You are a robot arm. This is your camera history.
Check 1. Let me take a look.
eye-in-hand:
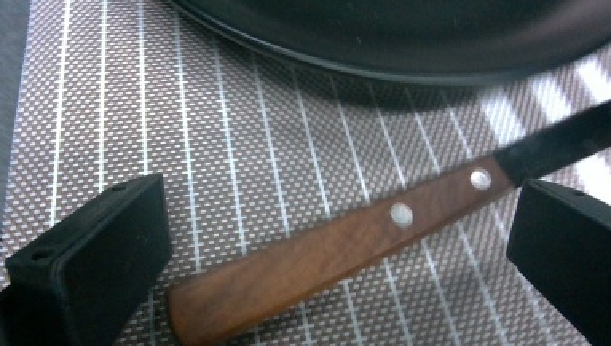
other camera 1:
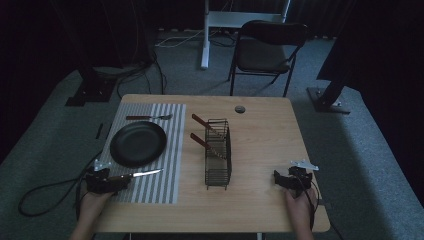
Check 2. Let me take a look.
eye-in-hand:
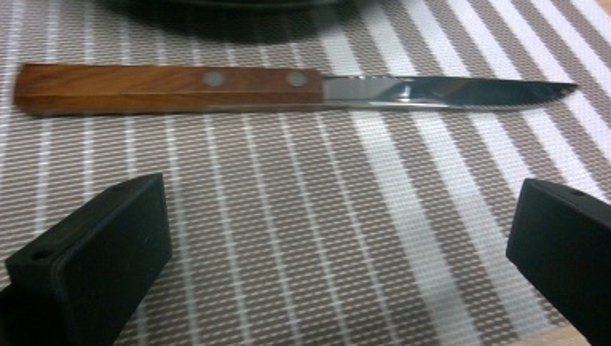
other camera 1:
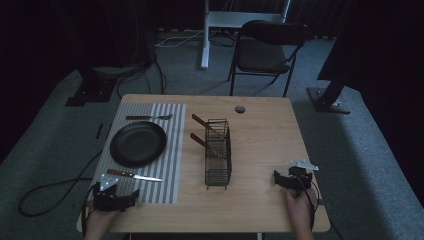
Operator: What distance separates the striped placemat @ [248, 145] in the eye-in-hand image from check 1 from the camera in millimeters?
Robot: Close to 110 millimeters.
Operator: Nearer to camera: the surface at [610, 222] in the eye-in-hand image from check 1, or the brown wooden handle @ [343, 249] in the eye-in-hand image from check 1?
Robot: The closer one is the surface at [610, 222] in the eye-in-hand image from check 1.
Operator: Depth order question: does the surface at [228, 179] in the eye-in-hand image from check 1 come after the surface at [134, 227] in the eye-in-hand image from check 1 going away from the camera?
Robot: yes
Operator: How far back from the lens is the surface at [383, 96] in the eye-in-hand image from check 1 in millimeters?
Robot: It's 122 millimeters away.
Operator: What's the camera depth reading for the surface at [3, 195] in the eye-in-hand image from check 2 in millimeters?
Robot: That's 102 millimeters.
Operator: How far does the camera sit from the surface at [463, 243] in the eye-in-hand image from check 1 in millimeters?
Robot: About 102 millimeters from the camera.
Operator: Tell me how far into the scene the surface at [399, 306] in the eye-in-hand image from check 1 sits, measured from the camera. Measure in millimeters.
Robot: About 93 millimeters from the camera.
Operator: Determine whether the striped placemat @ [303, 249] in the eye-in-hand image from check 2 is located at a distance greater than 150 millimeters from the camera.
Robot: no
